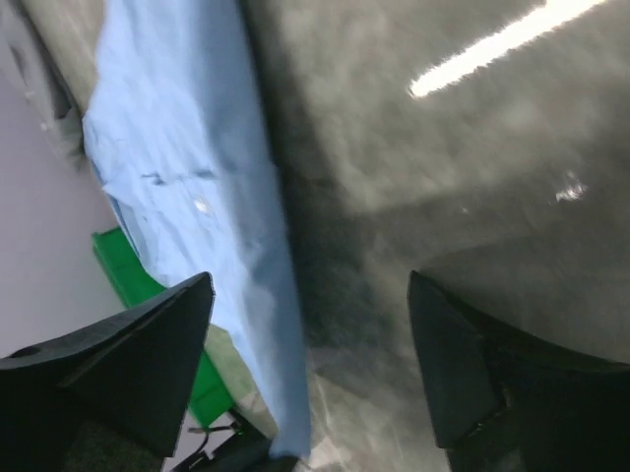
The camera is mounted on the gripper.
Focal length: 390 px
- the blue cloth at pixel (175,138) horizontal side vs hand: Left
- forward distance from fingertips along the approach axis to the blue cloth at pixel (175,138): 7.3 centimeters
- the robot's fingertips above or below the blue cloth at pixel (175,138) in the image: Below
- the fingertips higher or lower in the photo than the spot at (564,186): Lower
